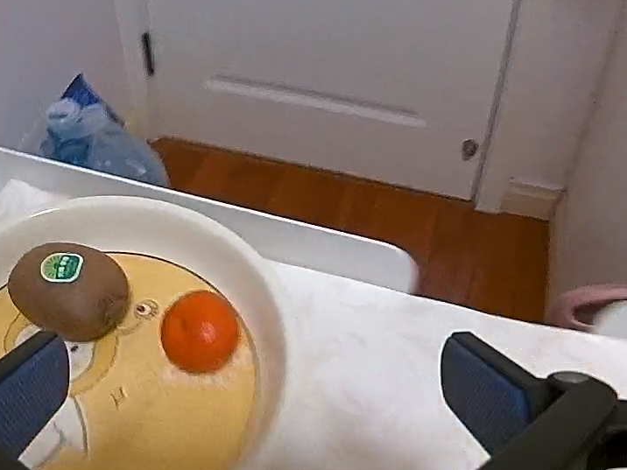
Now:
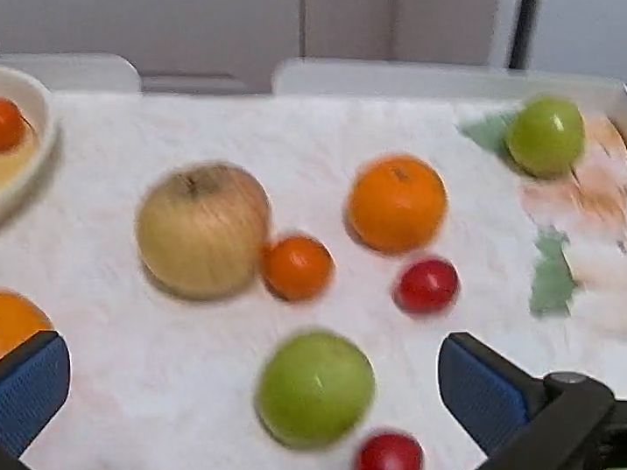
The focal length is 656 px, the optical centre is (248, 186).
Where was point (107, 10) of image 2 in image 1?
[284, 16]
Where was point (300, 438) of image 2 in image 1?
out of view
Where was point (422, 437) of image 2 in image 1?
out of view
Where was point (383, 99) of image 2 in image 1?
out of view
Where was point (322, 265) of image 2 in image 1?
out of view
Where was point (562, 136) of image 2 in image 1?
out of view
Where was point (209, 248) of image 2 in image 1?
out of view
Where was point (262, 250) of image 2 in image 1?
out of view
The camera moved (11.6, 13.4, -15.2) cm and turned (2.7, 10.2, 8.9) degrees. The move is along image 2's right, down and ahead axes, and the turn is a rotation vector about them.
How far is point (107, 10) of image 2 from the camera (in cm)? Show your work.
Match in image 1: (284, 16)
Lens distortion: too large to triangulate
Estimated depth ~ 140.5 cm
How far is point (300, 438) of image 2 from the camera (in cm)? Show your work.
Match in image 1: out of view, so can't triangulate
Estimated depth ~ 26.6 cm
